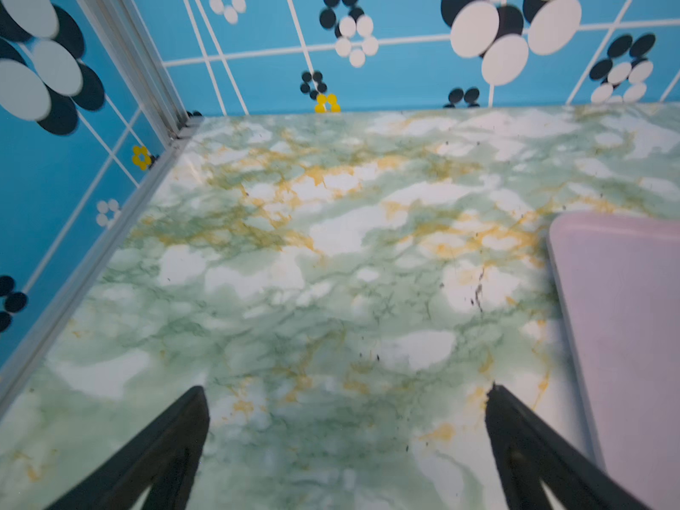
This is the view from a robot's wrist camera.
Input: Which would the camera see as farther away: the surface at (120, 305) or the surface at (626, 79)? Tell me briefly.
Output: The surface at (626, 79).
Input: How far from the camera would you say the surface at (345, 321) is? Tell me briefly.
Output: Maybe 21.5 centimetres.
Input: Can you tell if the surface at (424, 115) is more than 90 centimetres away from the camera? Reply YES or NO.
Output: NO
Input: Depth estimate for the surface at (412, 322), please. Tell me briefly.
Output: 21.0 centimetres, roughly.
Input: Give me the depth of the surface at (9, 328). Tell me briefly.
Output: Depth: 24.6 centimetres.
